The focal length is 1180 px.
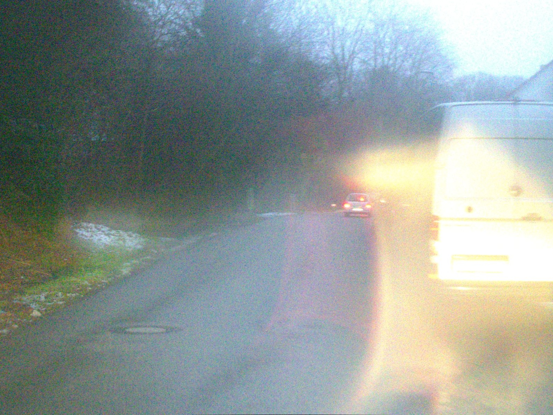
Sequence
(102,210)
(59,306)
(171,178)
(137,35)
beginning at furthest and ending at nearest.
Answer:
(171,178) > (102,210) > (137,35) > (59,306)

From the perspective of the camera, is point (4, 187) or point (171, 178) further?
point (171, 178)

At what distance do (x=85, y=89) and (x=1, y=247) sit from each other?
6129 mm

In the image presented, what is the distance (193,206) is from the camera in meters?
48.6

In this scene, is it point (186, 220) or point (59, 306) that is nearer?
point (59, 306)

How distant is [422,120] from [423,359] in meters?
3.21

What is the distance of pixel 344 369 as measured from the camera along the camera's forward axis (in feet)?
33.0

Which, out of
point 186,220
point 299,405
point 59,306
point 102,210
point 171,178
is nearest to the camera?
point 299,405

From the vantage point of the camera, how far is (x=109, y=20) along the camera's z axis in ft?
58.1

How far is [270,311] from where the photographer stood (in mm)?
14691

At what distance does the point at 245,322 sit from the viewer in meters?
13.8

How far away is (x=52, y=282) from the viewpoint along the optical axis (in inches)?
762

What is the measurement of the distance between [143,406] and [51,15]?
10.4 metres

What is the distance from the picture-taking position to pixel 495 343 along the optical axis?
12.7m

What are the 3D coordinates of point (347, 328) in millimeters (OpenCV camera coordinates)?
(776, 1314, 13020)

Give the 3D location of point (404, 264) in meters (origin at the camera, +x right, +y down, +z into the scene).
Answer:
(1.41, 0.62, 12.99)

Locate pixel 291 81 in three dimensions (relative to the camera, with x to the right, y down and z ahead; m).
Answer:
(0.61, -5.18, 49.12)

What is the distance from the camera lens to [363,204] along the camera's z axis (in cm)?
6921

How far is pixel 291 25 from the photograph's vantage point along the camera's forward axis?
49182 mm

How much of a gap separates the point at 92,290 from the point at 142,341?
5.57 metres

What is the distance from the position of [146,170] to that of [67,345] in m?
24.0

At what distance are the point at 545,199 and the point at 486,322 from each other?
4.83 feet

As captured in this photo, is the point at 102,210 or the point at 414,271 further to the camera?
the point at 102,210
